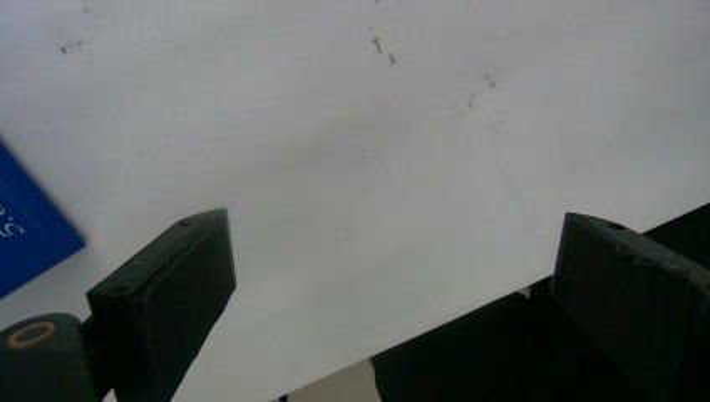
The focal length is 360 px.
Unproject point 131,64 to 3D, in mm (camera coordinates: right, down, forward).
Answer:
(-105, -64, 169)

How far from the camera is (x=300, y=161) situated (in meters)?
0.188

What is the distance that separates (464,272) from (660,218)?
0.120 metres

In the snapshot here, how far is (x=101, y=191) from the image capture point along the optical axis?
18.5 centimetres

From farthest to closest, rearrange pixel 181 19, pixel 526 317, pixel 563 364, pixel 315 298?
pixel 526 317 > pixel 563 364 > pixel 315 298 > pixel 181 19

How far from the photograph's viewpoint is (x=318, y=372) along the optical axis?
8.93 inches

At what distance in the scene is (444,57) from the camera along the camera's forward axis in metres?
0.178

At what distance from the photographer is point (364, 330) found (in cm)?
22.0

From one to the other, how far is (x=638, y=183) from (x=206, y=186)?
0.239 metres

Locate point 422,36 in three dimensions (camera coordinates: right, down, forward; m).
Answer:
(0.032, -0.080, 0.174)

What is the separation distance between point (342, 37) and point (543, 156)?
0.123 metres

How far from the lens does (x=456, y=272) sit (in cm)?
21.3

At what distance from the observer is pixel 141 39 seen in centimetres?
16.6

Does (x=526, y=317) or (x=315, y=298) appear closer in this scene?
(x=315, y=298)

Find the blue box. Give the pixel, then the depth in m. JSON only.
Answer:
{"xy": [25, 230], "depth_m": 0.163}

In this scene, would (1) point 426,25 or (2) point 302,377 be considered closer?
(1) point 426,25

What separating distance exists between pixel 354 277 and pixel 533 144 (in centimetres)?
12.2

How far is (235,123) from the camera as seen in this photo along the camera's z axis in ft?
0.591
